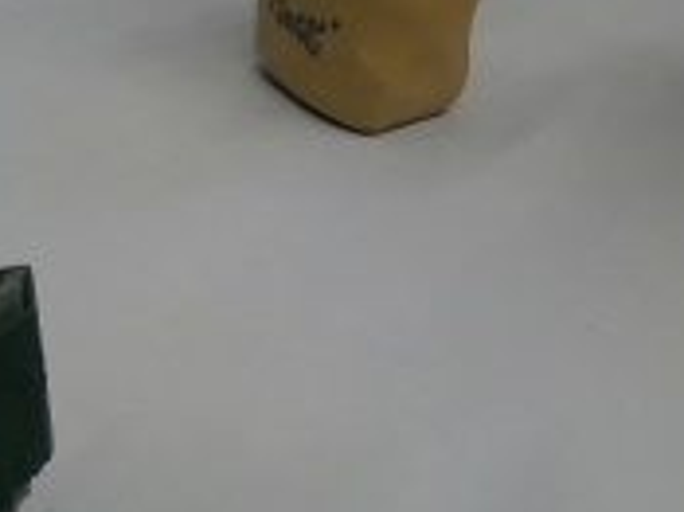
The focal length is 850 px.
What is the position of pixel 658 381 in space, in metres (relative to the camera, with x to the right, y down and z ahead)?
(0.087, 0.034, 0.230)

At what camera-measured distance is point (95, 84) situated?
0.32 metres

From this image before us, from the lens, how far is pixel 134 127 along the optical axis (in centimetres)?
29.5

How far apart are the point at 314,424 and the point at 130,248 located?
80 mm

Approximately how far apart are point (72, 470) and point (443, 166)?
6.69 inches

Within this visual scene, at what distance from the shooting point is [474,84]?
35.9cm

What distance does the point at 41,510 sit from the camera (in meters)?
0.18

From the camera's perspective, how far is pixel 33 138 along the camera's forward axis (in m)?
0.28

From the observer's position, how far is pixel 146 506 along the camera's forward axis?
0.593ft

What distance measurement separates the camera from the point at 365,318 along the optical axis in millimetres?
235

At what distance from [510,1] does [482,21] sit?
1.38 inches

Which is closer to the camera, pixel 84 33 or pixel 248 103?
pixel 248 103

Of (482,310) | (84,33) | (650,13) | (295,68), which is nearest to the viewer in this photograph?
(482,310)

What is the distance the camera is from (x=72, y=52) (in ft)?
1.09

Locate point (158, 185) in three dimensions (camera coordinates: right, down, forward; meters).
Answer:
(-0.058, -0.022, 0.271)

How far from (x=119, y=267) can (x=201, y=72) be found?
0.12 m

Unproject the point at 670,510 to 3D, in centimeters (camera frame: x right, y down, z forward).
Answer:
(7.7, 6.0, 19.6)

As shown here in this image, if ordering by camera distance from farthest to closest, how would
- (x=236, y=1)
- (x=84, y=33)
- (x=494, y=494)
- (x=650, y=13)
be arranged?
(x=650, y=13), (x=236, y=1), (x=84, y=33), (x=494, y=494)

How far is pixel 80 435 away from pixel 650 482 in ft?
0.44

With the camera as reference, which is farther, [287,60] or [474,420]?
[287,60]

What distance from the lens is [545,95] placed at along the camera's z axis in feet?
1.18

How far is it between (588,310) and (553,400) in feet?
0.14

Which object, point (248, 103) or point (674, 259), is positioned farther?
point (248, 103)
